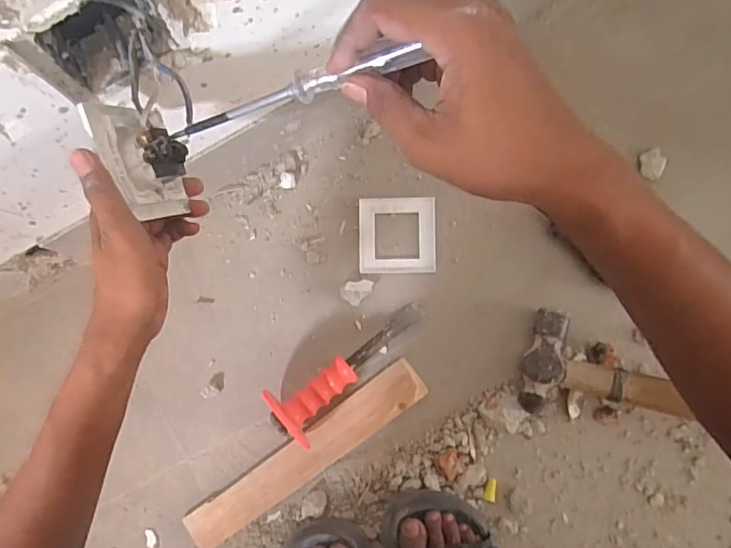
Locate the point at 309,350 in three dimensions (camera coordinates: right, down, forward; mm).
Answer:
(-66, 90, 574)

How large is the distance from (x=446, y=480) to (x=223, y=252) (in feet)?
1.192

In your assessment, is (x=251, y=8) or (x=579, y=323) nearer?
(x=251, y=8)

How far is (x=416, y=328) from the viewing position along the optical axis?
578mm

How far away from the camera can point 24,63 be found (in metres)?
0.281

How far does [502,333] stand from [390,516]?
0.234 metres

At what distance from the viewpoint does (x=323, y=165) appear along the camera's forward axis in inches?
23.54

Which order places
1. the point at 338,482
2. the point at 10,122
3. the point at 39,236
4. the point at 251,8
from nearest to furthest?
1. the point at 10,122
2. the point at 251,8
3. the point at 39,236
4. the point at 338,482

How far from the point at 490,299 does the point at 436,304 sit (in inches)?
2.39

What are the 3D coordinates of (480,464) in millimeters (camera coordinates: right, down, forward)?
(126, 211, 556)

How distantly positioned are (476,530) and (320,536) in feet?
0.540

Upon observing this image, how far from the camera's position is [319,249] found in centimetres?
58.4

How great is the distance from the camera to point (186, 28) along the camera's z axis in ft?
1.104

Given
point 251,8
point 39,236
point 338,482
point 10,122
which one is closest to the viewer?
point 10,122

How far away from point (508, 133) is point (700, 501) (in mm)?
526

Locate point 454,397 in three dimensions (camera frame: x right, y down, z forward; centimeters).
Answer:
(9.9, 14.0, 57.1)

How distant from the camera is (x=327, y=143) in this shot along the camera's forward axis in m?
0.599

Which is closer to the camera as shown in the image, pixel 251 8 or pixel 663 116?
pixel 251 8

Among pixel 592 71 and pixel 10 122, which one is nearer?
pixel 10 122

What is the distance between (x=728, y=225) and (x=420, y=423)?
1.335 ft

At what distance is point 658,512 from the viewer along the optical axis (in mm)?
555

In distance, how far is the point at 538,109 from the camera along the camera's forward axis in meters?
0.230

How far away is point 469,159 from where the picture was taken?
24.7 centimetres
